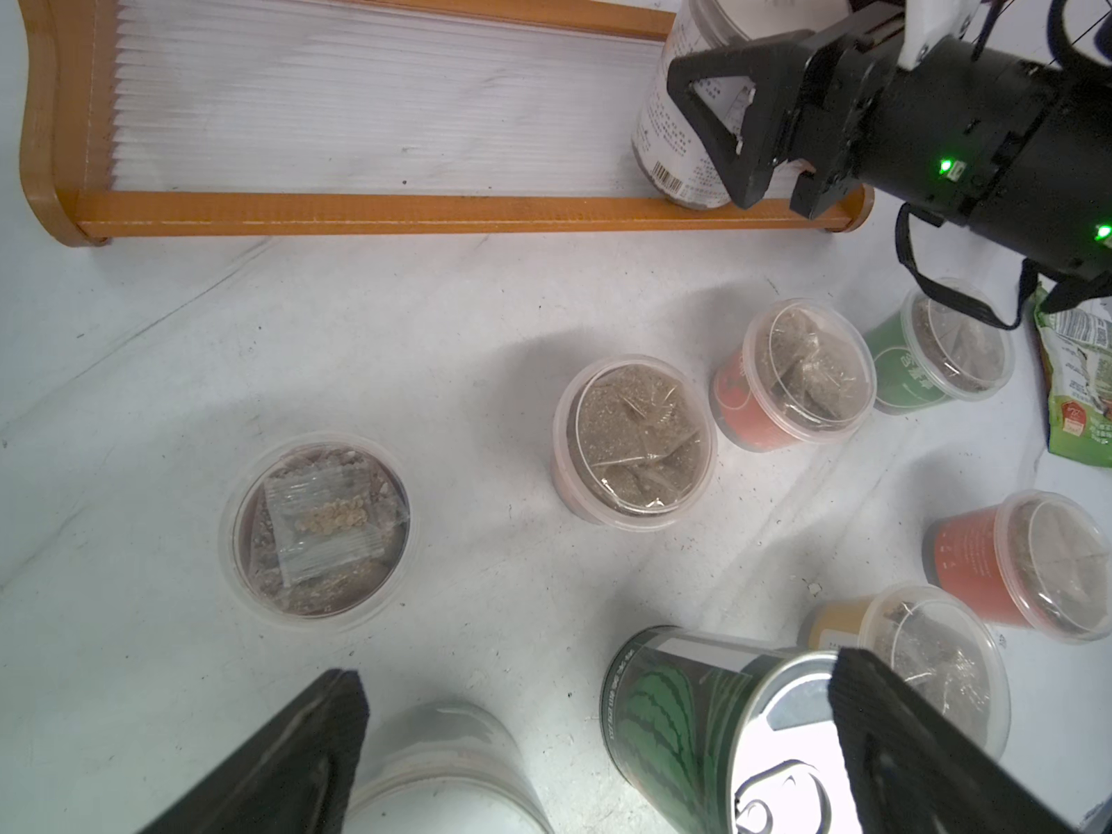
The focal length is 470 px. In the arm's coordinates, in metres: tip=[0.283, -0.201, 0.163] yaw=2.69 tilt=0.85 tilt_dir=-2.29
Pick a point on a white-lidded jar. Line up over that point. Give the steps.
White-lidded jar: at (669, 158)
Spot straight below the gripper: (477, 632)
Error right in the picture ≈ 0.097 m
Error up in the picture ≈ 0.252 m
Picture right, in the arm's axes = (cos(yaw), sin(yaw)) = (cos(2.69), sin(2.69)) = (-0.900, 0.436)
Picture up, in the arm's axes = (-sin(yaw), cos(yaw)) = (-0.436, -0.900)
Move = error right × picture right + error up × picture up = 0.097 × (-0.900, 0.436) + 0.252 × (-0.436, -0.900) = (-0.197, -0.185) m
Target = tip + move = (0.283, -0.201) + (-0.197, -0.185) = (0.086, -0.386) m
Length of the move = √((-0.197)² + (-0.185)²) = 0.270 m
Already lined up (within 0.02 m)? 0.270 ≥ 0.02, so no
